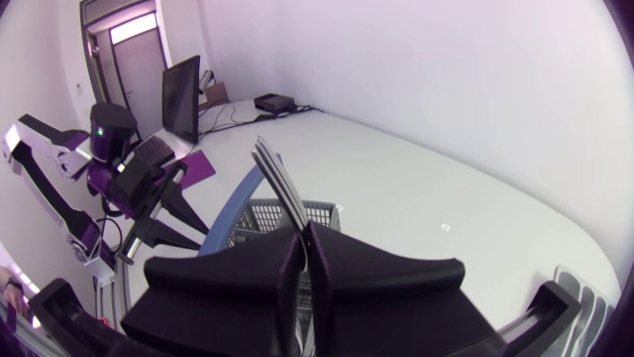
I need the actual distance from the surface at [360, 16] to the surface at [165, 52], not the on-screen one. Roughly is fine. Answer: 146 centimetres
nearer the camera? the surface at [360, 16] or the surface at [242, 248] Answer: The surface at [242, 248]
Range to the surface at [478, 291]? Roughly is fine. Answer: 25 centimetres
What's the distance to the surface at [165, 52] from the camera position? Roughly is fine. Answer: 129 centimetres
How much depth separates the surface at [439, 9] from the surface at [358, 119]? Roughly is fine. Answer: 45 centimetres
Estimate the distance between the camera and the surface at [158, 80]. Roughly is fine. Answer: 323 centimetres
